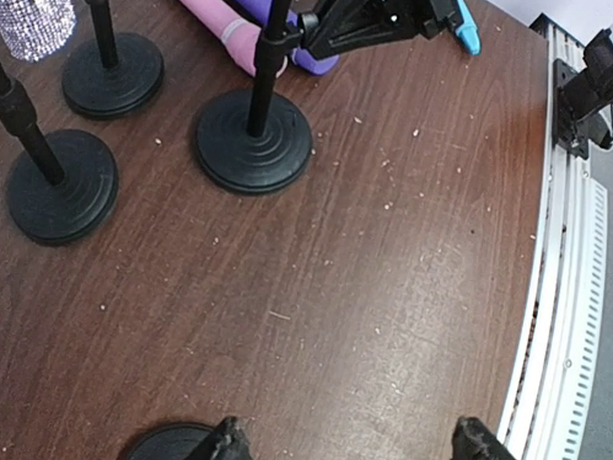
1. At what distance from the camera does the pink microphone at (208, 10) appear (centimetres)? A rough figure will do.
Roughly 40 centimetres from the viewpoint.
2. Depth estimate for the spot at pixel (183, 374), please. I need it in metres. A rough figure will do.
The camera is 0.31 metres from the spot at pixel (183, 374).
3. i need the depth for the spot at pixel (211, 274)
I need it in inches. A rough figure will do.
It's about 13 inches away.
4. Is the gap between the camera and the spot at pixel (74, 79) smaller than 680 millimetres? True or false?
True
